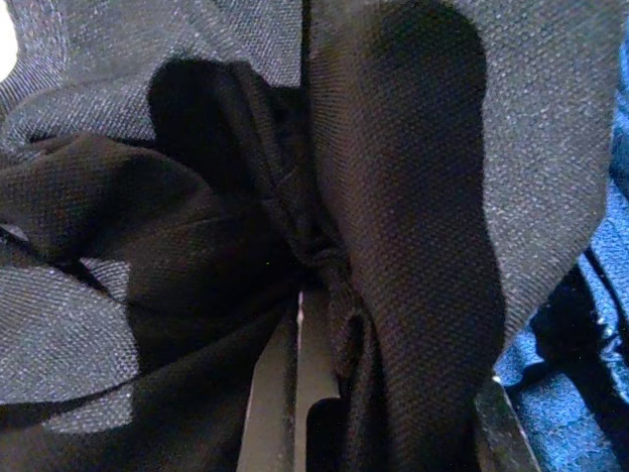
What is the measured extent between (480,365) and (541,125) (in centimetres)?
4.1

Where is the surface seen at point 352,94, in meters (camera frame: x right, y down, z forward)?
(0.006, -0.024, 0.066)

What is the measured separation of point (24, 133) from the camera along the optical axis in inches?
3.93

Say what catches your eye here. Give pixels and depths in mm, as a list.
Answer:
- black garment (395, 244): 66 mm

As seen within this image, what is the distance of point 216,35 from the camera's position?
0.104 m

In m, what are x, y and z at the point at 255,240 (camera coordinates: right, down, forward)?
(-0.015, 0.001, 0.101)

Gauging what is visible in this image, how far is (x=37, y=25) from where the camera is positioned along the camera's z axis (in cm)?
11.2

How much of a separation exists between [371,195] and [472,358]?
0.104 feet

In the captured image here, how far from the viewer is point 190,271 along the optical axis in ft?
0.302

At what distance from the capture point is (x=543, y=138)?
6.6 cm

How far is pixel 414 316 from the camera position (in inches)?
2.56

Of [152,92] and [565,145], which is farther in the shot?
[152,92]

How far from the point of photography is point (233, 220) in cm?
9.9

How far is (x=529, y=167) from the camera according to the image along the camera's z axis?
0.067 metres

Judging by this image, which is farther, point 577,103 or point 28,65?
point 28,65

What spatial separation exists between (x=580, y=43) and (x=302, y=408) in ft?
0.249

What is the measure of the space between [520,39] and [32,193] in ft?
0.325
